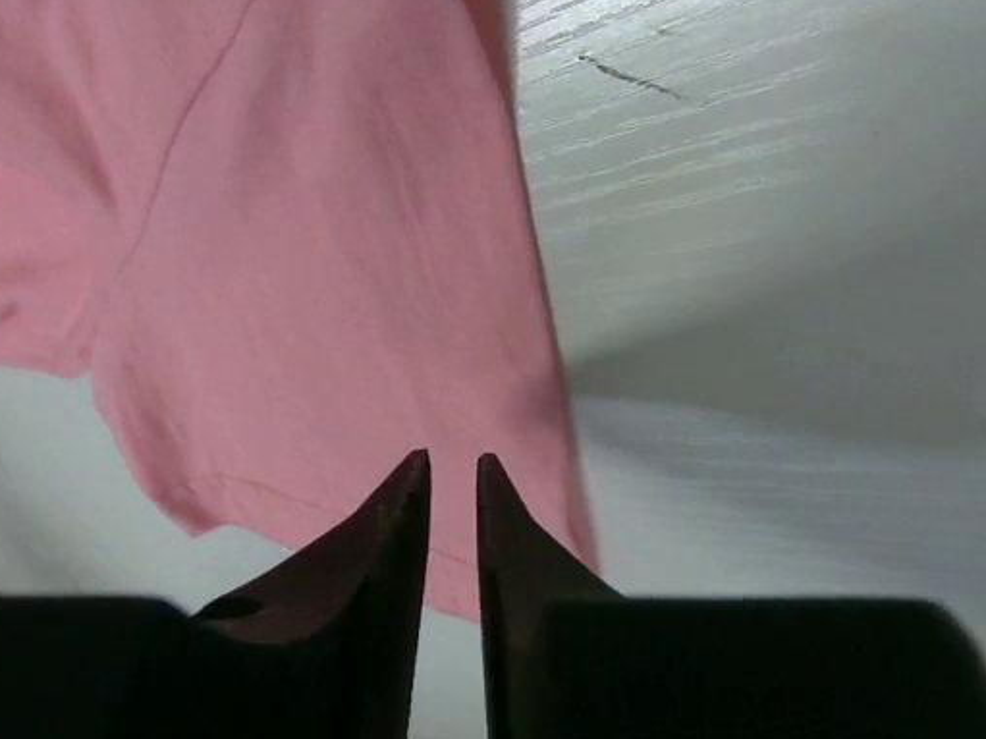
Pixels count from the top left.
(1) Which way to the cloth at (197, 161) from the tool tip, left or right?
Solution: Left.
